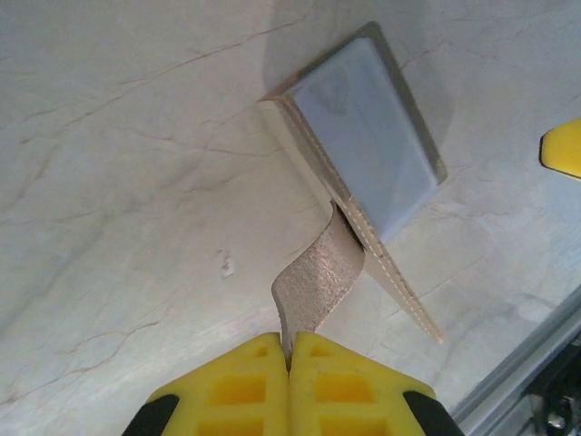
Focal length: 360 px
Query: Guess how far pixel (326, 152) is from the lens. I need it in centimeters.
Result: 17.0 cm.
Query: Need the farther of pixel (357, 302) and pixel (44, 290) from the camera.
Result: Pixel (357, 302).
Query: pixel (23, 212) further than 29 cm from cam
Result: No.
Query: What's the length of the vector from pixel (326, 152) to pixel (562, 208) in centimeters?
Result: 28.9 cm.
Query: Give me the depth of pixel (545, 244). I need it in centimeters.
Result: 31.5 cm.
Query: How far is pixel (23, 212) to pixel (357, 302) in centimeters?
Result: 16.2 cm.
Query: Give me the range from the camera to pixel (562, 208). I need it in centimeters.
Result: 33.0 cm.
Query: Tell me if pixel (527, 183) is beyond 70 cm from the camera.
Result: No.
